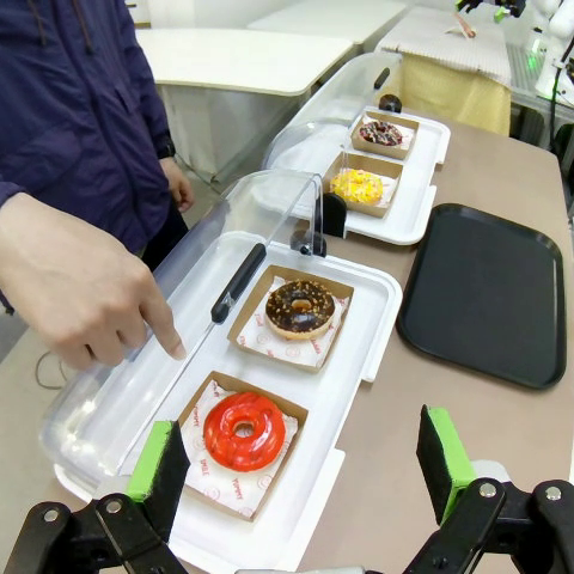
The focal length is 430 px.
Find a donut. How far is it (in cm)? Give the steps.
Location: (242, 413)
Endpoints: (205, 432), (285, 432)
Apparent size = 285 - 205 = 80 px
Actual size: about 8.8 cm
Depth = focal length * actual size / apparent size = 430 * 8.8 / 80 = 47.3 cm
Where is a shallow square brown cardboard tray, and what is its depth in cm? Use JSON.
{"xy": [337, 289], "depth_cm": 61.1}
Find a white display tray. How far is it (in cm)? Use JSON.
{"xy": [211, 538], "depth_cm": 40.8}
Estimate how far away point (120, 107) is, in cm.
58.0
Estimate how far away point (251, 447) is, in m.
0.444
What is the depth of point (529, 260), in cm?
66.3
